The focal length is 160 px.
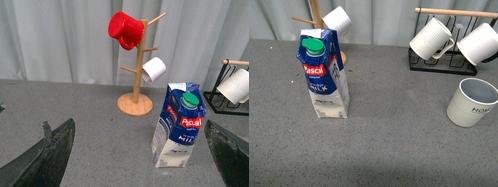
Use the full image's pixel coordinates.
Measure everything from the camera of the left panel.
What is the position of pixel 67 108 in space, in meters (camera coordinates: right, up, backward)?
(-0.200, -0.042, -0.549)

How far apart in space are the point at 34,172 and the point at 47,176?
1.1 cm

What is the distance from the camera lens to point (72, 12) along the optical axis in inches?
21.68

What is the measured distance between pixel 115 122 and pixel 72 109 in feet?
0.530

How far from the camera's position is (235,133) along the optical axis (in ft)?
1.622

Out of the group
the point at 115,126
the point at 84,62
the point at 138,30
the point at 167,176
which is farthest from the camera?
the point at 84,62

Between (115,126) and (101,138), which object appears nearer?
(101,138)

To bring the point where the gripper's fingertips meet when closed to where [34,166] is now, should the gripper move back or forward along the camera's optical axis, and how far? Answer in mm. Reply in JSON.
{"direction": "back", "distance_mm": 40}

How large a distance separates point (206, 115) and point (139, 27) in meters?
0.395

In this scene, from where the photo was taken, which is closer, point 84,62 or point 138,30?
point 138,30

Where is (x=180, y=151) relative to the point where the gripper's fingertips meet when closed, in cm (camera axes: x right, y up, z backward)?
(11.0, -9.9, -22.9)

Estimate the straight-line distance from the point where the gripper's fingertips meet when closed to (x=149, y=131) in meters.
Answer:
0.393

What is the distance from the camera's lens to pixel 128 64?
2.060ft

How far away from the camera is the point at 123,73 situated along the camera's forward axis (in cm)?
66.7

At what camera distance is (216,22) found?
55.9 centimetres

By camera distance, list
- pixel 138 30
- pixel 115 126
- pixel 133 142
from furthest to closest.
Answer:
pixel 115 126 > pixel 133 142 > pixel 138 30

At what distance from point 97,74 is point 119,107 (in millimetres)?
202

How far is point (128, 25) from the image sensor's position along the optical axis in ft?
1.232

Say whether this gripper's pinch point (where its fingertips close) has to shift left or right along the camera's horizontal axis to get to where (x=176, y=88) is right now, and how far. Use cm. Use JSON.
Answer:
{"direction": "right", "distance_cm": 9.2}

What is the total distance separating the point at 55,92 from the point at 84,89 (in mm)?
115

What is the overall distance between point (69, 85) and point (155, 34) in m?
0.410

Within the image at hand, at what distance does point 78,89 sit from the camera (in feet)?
2.145

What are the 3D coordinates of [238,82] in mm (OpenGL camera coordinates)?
(376, 45, -507)

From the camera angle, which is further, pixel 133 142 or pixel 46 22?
pixel 46 22

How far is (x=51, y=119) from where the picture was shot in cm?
49.6

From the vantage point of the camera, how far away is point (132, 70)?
488 mm

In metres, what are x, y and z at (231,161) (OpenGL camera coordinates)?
(0.054, -0.033, -0.078)
